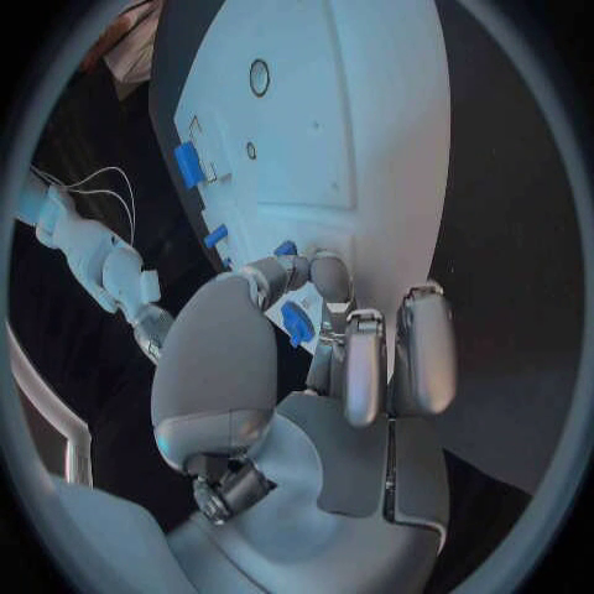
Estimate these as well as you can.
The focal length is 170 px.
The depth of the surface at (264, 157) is 4 inches.
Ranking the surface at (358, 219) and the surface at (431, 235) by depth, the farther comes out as the surface at (358, 219).
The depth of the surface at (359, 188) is 3 inches.
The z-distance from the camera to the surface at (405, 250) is 3 inches.
